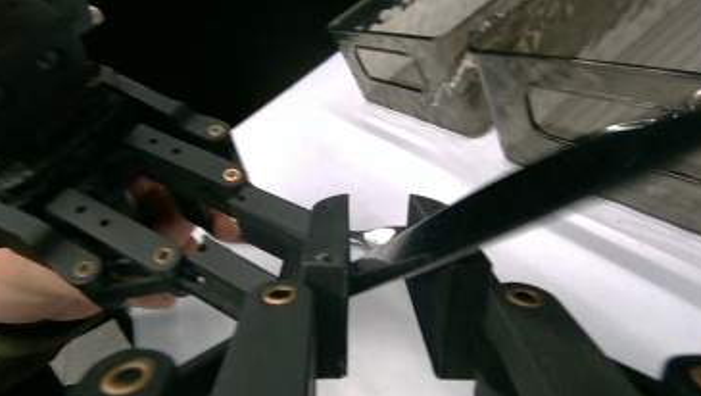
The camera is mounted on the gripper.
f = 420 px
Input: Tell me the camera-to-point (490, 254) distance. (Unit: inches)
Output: 8
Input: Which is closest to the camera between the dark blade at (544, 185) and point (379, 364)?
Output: dark blade at (544, 185)
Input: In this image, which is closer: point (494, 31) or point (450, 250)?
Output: point (450, 250)
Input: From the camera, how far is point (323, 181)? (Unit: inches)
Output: 13
